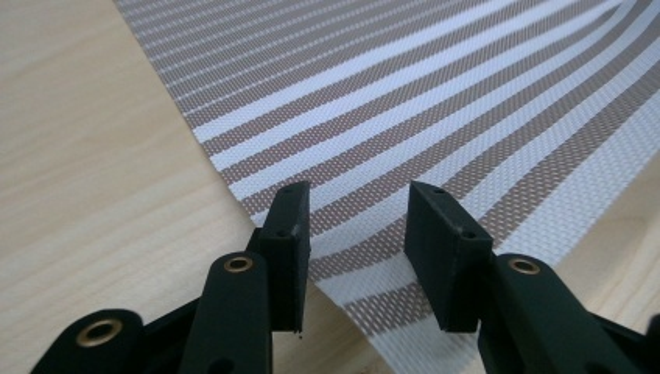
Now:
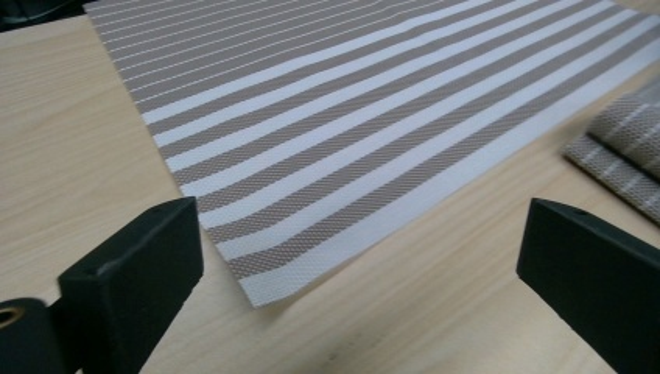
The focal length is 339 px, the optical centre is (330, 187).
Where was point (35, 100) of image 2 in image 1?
[16, 49]
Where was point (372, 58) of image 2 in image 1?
out of view
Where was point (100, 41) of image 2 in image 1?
out of view
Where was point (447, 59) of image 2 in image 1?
out of view
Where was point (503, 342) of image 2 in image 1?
hidden
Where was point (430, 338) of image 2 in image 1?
hidden
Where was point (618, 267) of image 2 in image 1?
on the gripper
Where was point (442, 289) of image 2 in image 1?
hidden
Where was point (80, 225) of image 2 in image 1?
[73, 173]
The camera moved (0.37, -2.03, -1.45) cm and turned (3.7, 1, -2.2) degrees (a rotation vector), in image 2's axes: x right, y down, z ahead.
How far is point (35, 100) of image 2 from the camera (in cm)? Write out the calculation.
Match in image 1: (16, 49)
Lens distortion: small
Corrected for the turn = (16, 49) rotated by (-3.7, -1, 2.2) degrees = (18, 60)
Parallax in y = 60 - 100 = -40 px
Pixels from centre = 60 - 187 = -127 px
Depth = (focal length · move down - pixels from centre · move ahead) / parallax = (339 · (-2.03) - (-127) · (-1.45)) / (-40) = (-688.17 - 184.15) / (-40) = -872.32 / (-40) = 21.8 cm
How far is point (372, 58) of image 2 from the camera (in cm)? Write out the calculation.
Match in image 1: out of view, so can't triangulate
Depth by eye ≈ 26.5 cm
